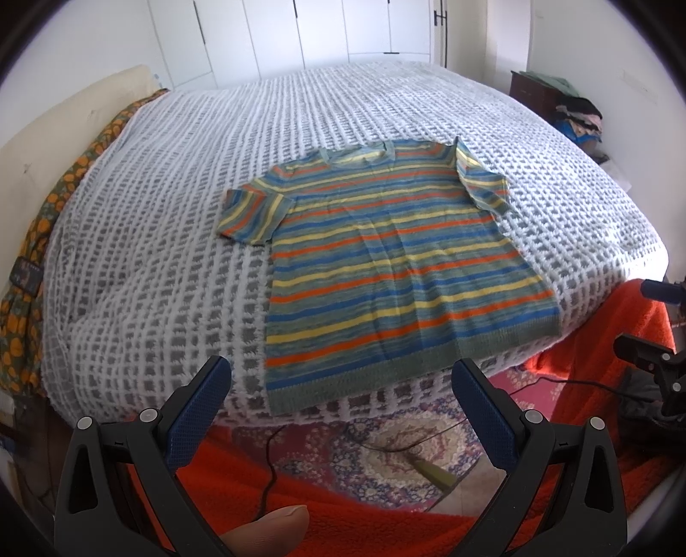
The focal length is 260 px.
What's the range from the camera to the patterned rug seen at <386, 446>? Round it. 57 cm
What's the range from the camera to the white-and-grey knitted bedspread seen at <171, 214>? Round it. 47 cm
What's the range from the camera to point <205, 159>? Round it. 59 cm
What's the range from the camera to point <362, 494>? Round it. 50 cm
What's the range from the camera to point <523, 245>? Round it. 31 cm
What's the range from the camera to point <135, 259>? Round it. 40 cm
